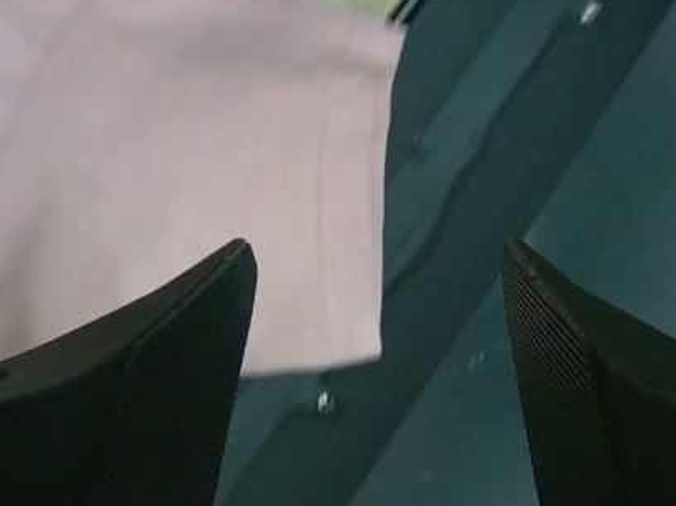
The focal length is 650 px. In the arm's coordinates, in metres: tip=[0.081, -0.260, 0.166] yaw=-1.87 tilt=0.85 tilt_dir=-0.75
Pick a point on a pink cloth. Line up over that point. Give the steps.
Pink cloth: pixel (100, 100)
Where the gripper would land: (237, 173)
Error right in the picture ≈ -0.052 m
Error up in the picture ≈ 0.032 m
Picture right, in the arm's axes = (cos(yaw), sin(yaw)) = (cos(-1.87), sin(-1.87)) = (-0.295, -0.956)
Picture up, in the arm's axes = (-sin(yaw), cos(yaw)) = (0.956, -0.295)
Move = error right × picture right + error up × picture up = -0.052 × (-0.295, -0.956) + 0.032 × (0.956, -0.295) = (0.046, 0.040) m
Goal = tip + move = (0.081, -0.260) + (0.046, 0.040) = (0.127, -0.220) m
Distance to move = √(0.046² + 0.040²) = 0.061 m
Lined up to begin with (within 0.02 m)? 0.061 ≥ 0.02, so no
